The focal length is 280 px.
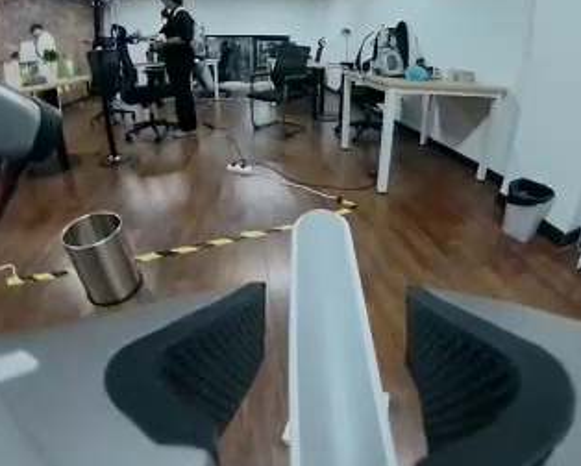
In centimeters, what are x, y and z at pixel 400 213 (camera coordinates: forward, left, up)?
(161.1, -65.7, 9.6)

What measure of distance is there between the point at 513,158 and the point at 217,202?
1.919 m

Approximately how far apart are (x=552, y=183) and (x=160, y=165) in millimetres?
2827

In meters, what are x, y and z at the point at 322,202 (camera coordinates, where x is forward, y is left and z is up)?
(1.765, -0.202, 0.188)

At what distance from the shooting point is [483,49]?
1.513 metres

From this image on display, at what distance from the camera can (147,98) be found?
8.682 feet

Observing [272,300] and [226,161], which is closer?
[272,300]

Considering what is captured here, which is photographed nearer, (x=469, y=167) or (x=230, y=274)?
(x=230, y=274)

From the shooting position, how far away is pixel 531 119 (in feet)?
3.805

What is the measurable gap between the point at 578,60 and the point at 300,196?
5.926 ft

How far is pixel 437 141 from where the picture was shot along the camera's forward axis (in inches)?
96.67

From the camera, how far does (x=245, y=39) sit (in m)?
5.282

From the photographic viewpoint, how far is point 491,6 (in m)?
1.274

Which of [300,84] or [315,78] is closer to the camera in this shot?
[300,84]

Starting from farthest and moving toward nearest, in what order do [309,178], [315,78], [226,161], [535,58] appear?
[315,78], [226,161], [309,178], [535,58]

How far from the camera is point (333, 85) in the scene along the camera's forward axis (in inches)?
207.48

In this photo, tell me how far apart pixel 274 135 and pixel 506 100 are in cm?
226.5

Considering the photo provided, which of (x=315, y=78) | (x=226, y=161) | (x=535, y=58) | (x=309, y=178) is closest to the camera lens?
(x=535, y=58)

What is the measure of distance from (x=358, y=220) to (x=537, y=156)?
3.755 ft

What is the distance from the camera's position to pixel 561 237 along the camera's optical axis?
1161mm

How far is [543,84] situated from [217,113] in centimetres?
392.6

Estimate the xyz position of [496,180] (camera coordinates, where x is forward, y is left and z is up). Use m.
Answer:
(1.802, -1.597, 0.328)

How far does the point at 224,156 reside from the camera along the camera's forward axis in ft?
8.030
